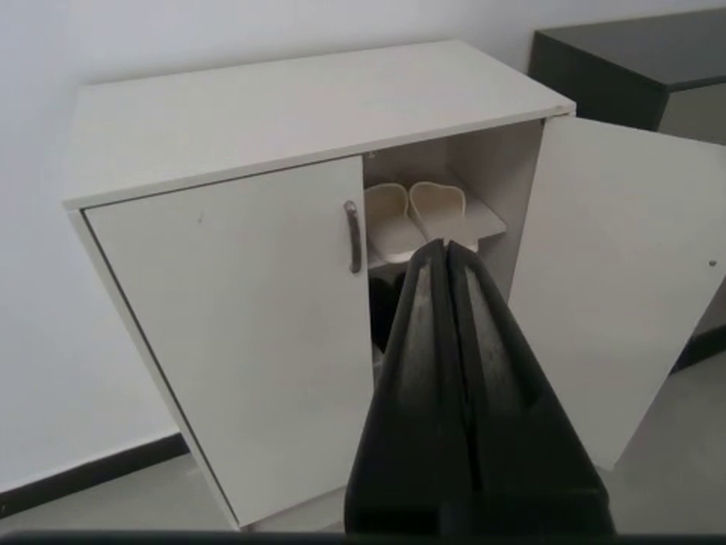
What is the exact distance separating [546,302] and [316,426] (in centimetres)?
33.6

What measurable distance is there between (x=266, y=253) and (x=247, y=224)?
3.6 cm

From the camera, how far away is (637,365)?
24.53 inches

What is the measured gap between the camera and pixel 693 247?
0.497 m

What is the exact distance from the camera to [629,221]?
51.1cm

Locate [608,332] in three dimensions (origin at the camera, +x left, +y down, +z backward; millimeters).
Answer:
(-315, 76, -609)

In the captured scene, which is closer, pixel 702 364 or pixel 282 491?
pixel 282 491

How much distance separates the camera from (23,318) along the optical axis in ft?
2.273

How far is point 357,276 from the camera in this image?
0.503 metres

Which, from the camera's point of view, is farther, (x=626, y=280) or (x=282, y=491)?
(x=282, y=491)

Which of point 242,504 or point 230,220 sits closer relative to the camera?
point 230,220

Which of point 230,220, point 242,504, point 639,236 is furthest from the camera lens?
point 242,504

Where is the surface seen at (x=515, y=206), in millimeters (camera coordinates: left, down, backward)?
(-186, -80, -593)

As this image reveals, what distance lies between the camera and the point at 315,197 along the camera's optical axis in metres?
0.426

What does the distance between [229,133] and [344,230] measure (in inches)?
4.97

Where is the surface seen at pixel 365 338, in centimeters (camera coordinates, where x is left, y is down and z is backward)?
(-0.4, 7.5, -56.8)

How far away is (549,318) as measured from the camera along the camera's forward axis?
638mm

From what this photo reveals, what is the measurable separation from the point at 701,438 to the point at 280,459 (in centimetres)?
85.4

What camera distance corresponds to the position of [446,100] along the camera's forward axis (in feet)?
1.525

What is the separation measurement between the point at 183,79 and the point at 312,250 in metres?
0.242

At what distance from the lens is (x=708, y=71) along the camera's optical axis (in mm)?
535

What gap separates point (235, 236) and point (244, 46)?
0.280 metres

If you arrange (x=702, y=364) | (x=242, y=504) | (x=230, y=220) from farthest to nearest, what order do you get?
(x=702, y=364) → (x=242, y=504) → (x=230, y=220)
